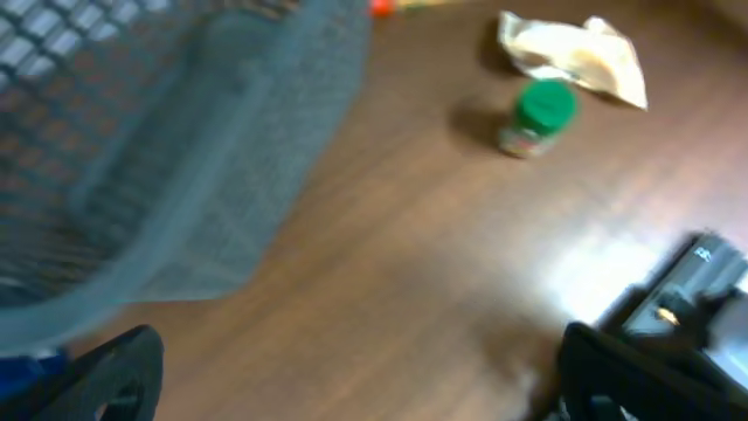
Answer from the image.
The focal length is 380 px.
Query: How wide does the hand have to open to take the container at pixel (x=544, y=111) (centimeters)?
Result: 6.0
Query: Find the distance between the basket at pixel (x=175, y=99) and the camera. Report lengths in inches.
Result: 18.8
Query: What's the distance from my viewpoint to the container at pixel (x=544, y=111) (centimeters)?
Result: 42.9
